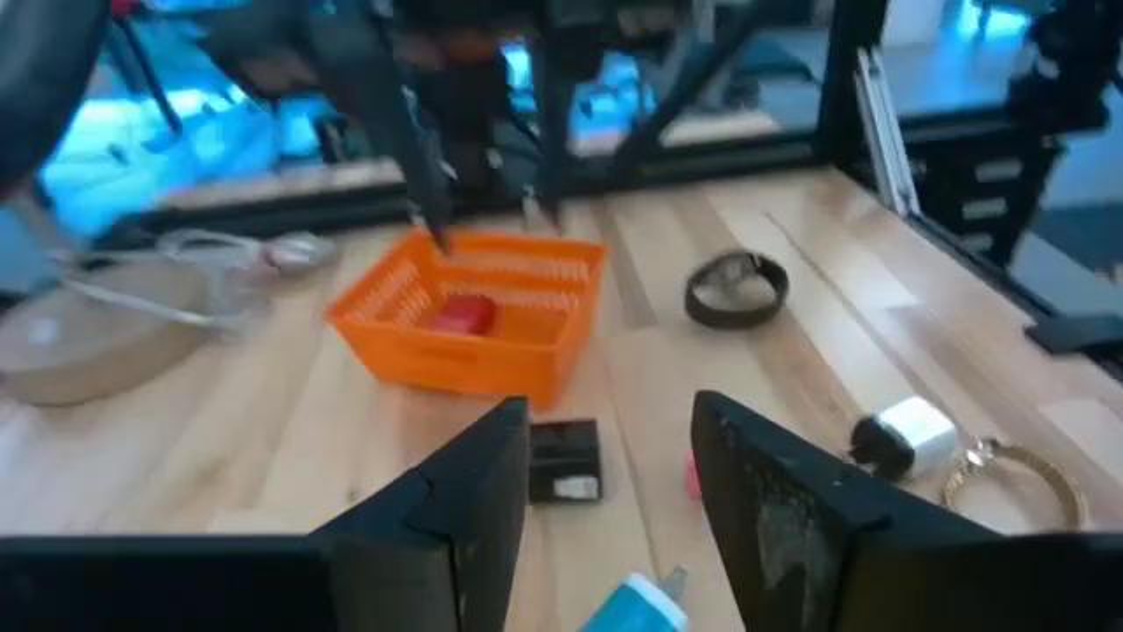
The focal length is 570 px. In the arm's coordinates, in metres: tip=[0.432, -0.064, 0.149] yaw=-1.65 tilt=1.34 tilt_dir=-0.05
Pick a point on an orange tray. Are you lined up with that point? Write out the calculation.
Orange tray: at (465, 316)
Going straight down, the gripper lands: below the image
Offset right in the image ≈ -0.094 m
Offset up in the image ≈ 0.249 m
Image right, in the arm's axes = (cos(yaw), sin(yaw)) = (cos(-1.65), sin(-1.65)) = (-0.079, -0.997)
Image up, in the arm's axes = (-sin(yaw), cos(yaw)) = (0.997, -0.079)
Move = offset right * image right + offset up * image up = -0.094 * (-0.079, -0.997) + 0.249 * (0.997, -0.079) = (0.256, 0.074) m
Target = tip + move = (0.432, -0.064) + (0.256, 0.074) = (0.688, 0.010) m
Distance to move = sqrt(0.256^2 + 0.074^2) = 0.266 m
Lined up (within 0.02 m)? 0.266 >= 0.02, so no
